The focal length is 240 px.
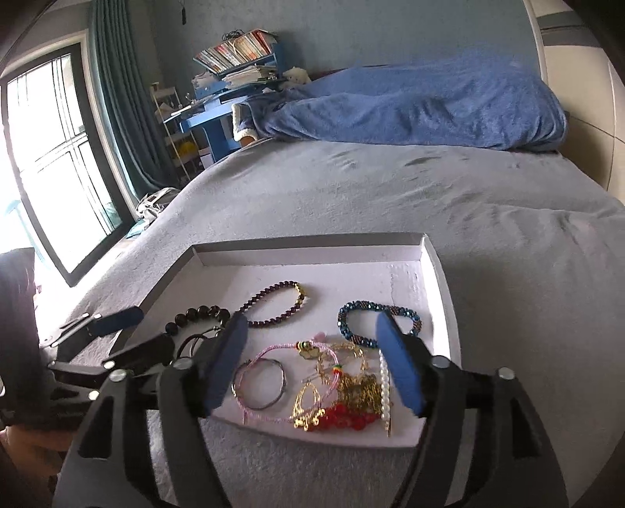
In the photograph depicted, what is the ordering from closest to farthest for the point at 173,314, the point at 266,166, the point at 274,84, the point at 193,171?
the point at 173,314, the point at 266,166, the point at 274,84, the point at 193,171

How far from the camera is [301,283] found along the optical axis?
24.9 cm

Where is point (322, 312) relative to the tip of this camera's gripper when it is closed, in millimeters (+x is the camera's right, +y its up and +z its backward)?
(11, -14, -84)

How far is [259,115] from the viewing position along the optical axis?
89.4cm

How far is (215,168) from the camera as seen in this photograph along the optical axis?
2.238ft

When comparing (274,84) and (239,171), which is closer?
(239,171)

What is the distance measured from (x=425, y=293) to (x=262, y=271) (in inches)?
7.06

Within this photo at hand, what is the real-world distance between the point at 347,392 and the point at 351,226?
22.9 cm

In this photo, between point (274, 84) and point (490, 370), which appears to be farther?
point (274, 84)

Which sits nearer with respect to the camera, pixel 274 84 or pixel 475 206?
pixel 475 206

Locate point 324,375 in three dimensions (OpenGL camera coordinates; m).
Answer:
(0.011, -0.087, -0.160)

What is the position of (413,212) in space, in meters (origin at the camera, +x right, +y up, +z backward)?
(0.152, 0.064, -0.325)

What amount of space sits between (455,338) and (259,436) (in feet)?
0.49

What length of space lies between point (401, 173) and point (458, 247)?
257mm

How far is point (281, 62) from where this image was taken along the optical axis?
4.056 feet

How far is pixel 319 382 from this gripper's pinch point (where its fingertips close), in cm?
6.4

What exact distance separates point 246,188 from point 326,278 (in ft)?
1.31

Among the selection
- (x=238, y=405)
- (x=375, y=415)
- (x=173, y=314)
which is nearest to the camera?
(x=375, y=415)

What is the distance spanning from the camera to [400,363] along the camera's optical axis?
0.08 metres

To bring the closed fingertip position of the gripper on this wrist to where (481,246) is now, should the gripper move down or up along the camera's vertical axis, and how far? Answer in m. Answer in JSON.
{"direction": "up", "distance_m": 0.048}

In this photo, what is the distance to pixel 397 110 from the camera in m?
0.70

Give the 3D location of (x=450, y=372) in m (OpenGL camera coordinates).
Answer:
(0.047, -0.039, -0.064)

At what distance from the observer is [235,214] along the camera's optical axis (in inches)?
17.36

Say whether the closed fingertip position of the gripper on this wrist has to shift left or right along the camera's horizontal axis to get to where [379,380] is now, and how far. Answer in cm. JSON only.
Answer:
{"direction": "right", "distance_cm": 4.9}

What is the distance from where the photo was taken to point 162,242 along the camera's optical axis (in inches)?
16.11

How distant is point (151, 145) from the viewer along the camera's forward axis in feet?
5.01

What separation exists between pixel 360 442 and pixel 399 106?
91.8 centimetres
